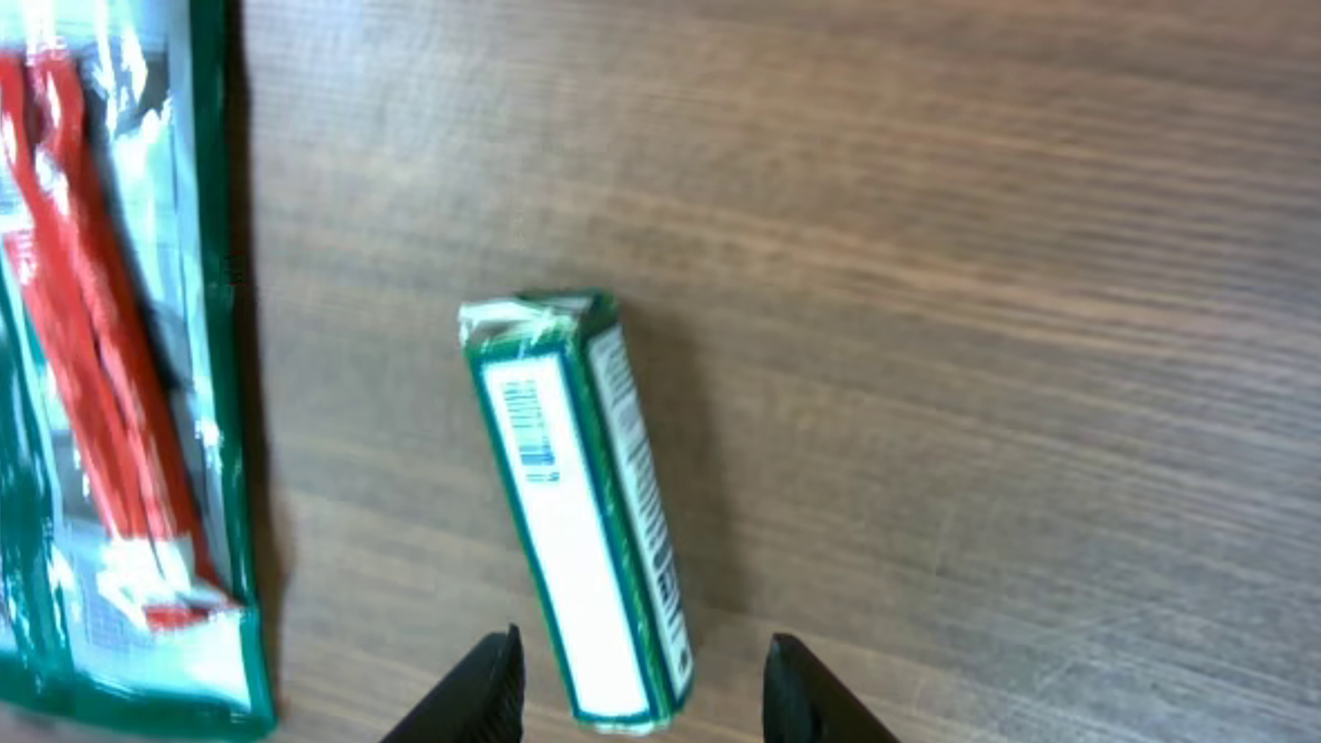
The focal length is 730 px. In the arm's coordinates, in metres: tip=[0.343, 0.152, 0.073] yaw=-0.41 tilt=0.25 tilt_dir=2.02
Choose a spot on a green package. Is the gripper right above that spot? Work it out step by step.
Green package: at (542, 339)
Going straight down, the gripper lands at: (710, 455)
Gap right in the picture ≈ -0.029 m
Gap up in the picture ≈ 0.033 m
Picture right, in the arm's axes = (cos(yaw), sin(yaw)) = (cos(-0.41), sin(-0.41)) = (0.917, -0.399)
Picture up, in the arm's axes = (-sin(yaw), cos(yaw)) = (0.399, 0.917)
Move = gap right × picture right + gap up × picture up = -0.029 × (0.917, -0.399) + 0.033 × (0.399, 0.917) = (-0.013, 0.042) m
Target = tip + move = (0.343, 0.152) + (-0.013, 0.042) = (0.330, 0.194) m
Length of the move = √((-0.013)² + 0.042²) = 0.044 m
Lined up (within 0.02 m)? 0.044 ≥ 0.02, so no
